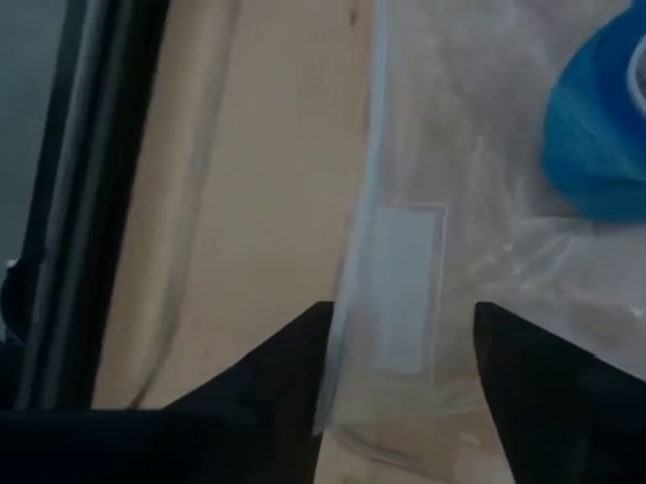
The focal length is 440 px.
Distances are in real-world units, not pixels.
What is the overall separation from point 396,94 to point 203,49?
0.300ft

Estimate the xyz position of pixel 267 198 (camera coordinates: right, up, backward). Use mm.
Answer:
(-22, 18, -181)

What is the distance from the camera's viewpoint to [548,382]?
0.068 meters

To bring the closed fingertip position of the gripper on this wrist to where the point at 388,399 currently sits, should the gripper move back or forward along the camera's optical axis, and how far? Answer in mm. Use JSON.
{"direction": "forward", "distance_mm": 49}

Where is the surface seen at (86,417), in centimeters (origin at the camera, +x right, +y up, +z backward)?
(-1.9, -1.4, -3.7)

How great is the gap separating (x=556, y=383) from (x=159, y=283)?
167mm

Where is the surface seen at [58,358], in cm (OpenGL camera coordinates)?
(-10.7, -4.8, -18.7)

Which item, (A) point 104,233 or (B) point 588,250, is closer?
(B) point 588,250

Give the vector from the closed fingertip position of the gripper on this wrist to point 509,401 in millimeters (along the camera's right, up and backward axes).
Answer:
(16, -11, 26)

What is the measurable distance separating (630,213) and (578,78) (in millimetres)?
39

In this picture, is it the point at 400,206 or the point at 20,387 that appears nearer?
the point at 400,206

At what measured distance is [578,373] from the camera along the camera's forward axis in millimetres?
64

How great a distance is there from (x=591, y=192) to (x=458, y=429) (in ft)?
0.298

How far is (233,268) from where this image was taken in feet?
0.601

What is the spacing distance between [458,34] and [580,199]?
8.0 cm

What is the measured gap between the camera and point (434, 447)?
150 millimetres

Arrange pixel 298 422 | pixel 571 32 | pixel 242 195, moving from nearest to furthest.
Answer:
pixel 298 422 < pixel 571 32 < pixel 242 195

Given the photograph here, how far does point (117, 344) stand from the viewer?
0.198 metres

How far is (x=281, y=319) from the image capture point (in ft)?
0.572

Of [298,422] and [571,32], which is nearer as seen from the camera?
[298,422]

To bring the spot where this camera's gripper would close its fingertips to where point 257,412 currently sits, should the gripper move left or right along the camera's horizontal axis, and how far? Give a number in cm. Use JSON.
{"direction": "left", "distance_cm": 2.9}

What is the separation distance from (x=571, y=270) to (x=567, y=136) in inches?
2.02

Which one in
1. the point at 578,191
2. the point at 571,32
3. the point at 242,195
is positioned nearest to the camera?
the point at 578,191

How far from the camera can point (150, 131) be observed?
0.203 meters

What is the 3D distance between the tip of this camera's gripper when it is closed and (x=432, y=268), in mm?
53

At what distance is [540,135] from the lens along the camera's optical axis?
5.74 inches

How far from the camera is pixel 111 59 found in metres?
0.195
